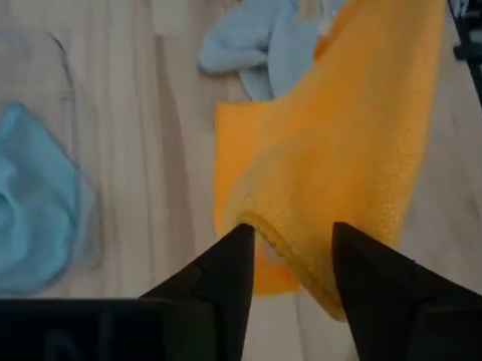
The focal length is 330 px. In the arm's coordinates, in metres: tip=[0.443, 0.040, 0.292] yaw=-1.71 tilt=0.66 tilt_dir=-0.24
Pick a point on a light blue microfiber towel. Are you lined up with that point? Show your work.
Light blue microfiber towel: pixel (19, 192)
Spot straight below the gripper: (260, 274)
Offset right in the image ≈ -0.262 m
Offset up in the image ≈ 0.080 m
Image right, in the arm's axes = (cos(yaw), sin(yaw)) = (cos(-1.71), sin(-1.71)) = (-0.139, -0.990)
Image up, in the arm's axes = (-sin(yaw), cos(yaw)) = (0.990, -0.139)
Move = offset right × image right + offset up × image up = -0.262 × (-0.139, -0.990) + 0.080 × (0.990, -0.139) = (0.116, 0.248) m
Goal = tip + move = (0.443, 0.040) + (0.116, 0.248) = (0.559, 0.288) m
Distance to move = √(0.116² + 0.248²) = 0.274 m
Lined up (within 0.02 m)? 0.274 ≥ 0.02, so no
